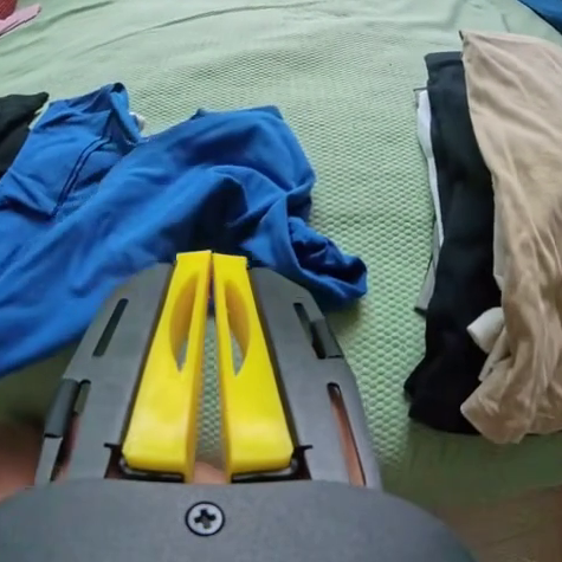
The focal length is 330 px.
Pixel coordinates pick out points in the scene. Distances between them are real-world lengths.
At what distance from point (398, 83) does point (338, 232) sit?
257mm

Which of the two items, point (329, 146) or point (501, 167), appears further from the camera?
point (329, 146)

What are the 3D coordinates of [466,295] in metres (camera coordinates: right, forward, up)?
(0.130, 0.214, -0.011)

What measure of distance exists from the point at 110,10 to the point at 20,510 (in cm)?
86.5

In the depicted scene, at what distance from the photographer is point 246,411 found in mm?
69

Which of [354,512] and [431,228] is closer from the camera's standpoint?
[354,512]

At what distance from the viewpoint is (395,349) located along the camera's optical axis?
25.2 cm

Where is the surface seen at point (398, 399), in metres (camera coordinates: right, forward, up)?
(0.092, 0.240, -0.089)

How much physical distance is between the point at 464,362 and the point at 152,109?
0.418 metres

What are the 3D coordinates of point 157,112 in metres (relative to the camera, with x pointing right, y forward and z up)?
(-0.146, 0.354, 0.209)

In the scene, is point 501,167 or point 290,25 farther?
point 290,25

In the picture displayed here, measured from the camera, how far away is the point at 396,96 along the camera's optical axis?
1.213ft

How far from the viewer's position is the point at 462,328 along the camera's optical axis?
20.9 cm

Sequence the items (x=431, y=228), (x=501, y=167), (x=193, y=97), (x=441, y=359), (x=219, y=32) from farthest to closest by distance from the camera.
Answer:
(x=219, y=32) → (x=193, y=97) → (x=431, y=228) → (x=441, y=359) → (x=501, y=167)

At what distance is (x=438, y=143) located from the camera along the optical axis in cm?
28.6

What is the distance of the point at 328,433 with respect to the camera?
6.6 cm

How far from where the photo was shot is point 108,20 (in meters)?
0.484

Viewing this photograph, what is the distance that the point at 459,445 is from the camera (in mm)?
231

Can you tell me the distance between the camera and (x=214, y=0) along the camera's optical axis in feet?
1.684

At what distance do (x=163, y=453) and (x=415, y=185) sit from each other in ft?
1.065

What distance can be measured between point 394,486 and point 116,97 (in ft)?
1.652

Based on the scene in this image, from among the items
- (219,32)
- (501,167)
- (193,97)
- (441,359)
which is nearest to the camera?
(501,167)

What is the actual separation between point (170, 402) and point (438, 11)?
0.834 metres
